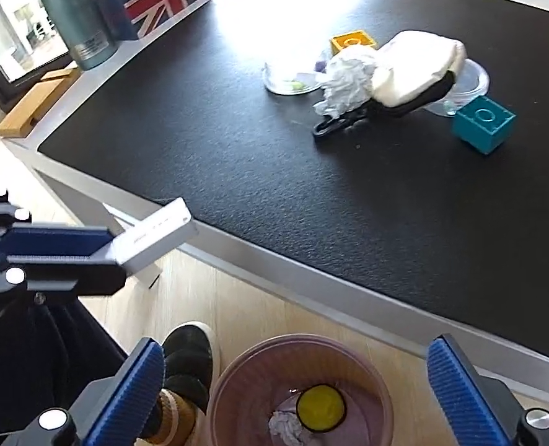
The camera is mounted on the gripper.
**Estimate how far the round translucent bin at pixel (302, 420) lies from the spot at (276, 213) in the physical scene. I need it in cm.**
approx 42.7 centimeters

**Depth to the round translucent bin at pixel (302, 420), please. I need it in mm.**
I'd say 528 millimeters.

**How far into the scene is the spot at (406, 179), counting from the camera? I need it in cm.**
Maybe 22.7 centimeters.

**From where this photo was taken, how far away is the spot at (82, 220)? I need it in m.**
The camera is 0.572 meters from the spot at (82, 220).

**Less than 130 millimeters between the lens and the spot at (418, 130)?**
No.

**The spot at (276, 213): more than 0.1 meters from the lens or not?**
Yes.

